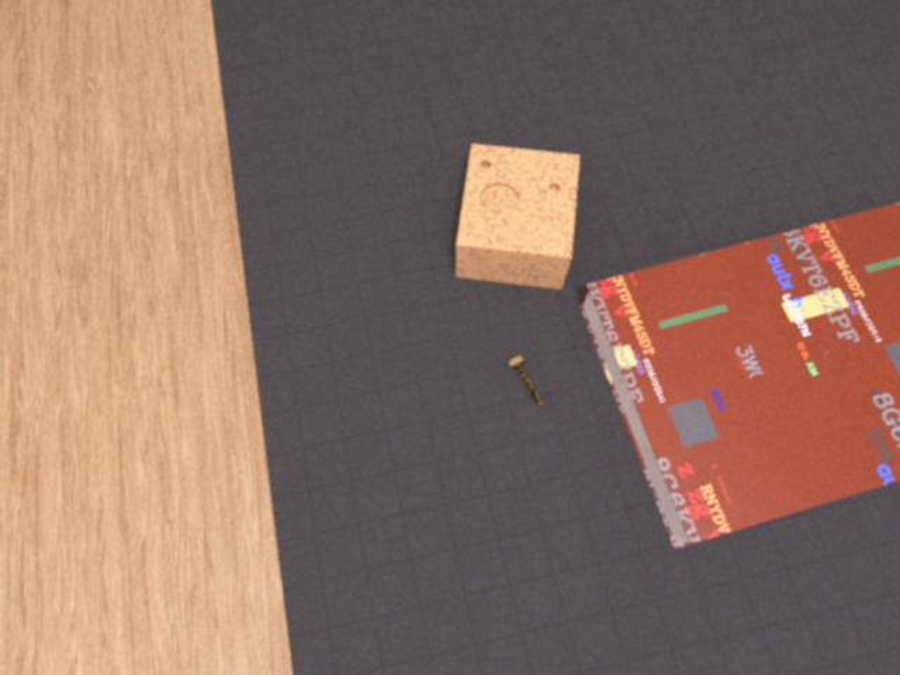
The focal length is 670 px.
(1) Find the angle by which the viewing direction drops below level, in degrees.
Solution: 68 degrees
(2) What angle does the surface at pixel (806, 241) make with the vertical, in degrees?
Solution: 90 degrees
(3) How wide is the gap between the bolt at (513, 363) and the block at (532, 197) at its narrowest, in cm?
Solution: 5.0 centimetres
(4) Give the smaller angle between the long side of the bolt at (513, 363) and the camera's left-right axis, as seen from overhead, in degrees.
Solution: 64 degrees
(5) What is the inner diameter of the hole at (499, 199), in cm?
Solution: 2.4 centimetres
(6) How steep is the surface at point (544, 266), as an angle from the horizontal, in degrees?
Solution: 90 degrees
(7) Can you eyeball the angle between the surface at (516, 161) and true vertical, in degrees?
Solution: 90 degrees
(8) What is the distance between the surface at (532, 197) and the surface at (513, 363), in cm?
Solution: 10.0 centimetres
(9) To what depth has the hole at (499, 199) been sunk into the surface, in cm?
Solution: 0.4 centimetres
